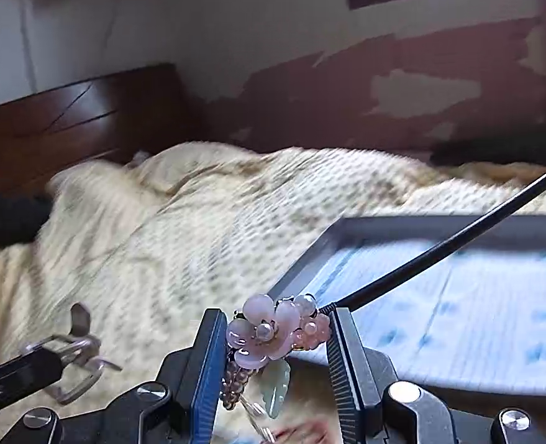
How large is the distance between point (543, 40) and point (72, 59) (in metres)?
1.647

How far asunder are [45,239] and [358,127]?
3.490 ft

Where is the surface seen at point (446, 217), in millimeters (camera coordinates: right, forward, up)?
(218, 447, 5)

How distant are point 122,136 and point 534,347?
1.485m

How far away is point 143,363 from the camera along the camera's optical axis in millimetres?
361

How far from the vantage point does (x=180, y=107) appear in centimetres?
163.7

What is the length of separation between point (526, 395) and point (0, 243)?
0.957 m

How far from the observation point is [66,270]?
644 mm

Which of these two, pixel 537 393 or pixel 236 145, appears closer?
pixel 537 393

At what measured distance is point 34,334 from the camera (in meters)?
0.440

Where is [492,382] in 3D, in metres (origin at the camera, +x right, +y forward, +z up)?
(0.180, 0.256, -0.131)

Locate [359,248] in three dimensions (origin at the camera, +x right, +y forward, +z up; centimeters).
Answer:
(11.7, 50.9, -3.6)

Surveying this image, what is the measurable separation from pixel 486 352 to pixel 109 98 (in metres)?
1.494

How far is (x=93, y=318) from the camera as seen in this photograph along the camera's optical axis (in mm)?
439

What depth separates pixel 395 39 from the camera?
3.628 feet

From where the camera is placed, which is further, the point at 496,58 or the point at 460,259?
the point at 496,58

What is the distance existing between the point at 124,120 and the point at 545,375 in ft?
5.023

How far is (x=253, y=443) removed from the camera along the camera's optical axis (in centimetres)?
24.4

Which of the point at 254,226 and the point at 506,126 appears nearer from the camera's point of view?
the point at 254,226

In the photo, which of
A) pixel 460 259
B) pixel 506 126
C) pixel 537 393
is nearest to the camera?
pixel 537 393

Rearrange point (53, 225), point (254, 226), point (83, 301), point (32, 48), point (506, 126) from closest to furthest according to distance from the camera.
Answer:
point (83, 301) → point (254, 226) → point (53, 225) → point (506, 126) → point (32, 48)

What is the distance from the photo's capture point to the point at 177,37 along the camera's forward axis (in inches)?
63.30

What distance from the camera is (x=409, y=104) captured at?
1.174m
